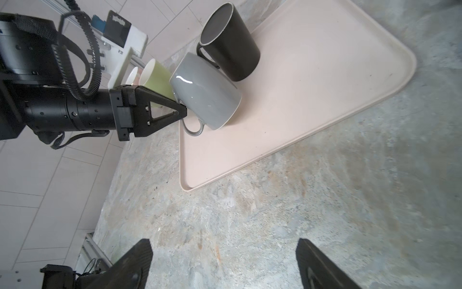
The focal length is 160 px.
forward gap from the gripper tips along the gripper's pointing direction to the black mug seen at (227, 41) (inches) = 10.7
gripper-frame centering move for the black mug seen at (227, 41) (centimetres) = right by 1.2 and up by 12.7
